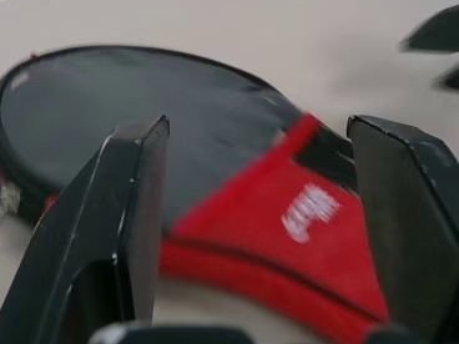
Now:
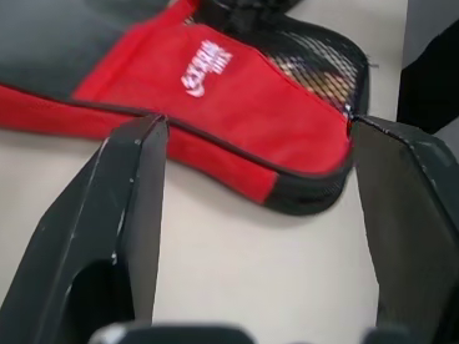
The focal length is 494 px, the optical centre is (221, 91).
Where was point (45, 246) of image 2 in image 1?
on the gripper
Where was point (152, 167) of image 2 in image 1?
on the gripper
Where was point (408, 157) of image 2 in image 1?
on the gripper
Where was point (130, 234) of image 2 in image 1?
on the gripper
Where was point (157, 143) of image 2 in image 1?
on the gripper
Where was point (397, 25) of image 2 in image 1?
out of view
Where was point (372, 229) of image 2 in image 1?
on the gripper
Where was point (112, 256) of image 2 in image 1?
on the gripper
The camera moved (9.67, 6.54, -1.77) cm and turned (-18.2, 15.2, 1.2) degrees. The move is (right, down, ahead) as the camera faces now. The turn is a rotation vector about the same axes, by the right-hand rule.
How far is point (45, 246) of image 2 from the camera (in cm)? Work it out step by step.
Same point in image 1: it moves with the camera, so can't triangulate
Depth by eye ≈ 6.3 cm
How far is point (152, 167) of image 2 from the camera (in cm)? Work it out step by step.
Same point in image 1: it moves with the camera, so can't triangulate
Depth by eye ≈ 8.4 cm
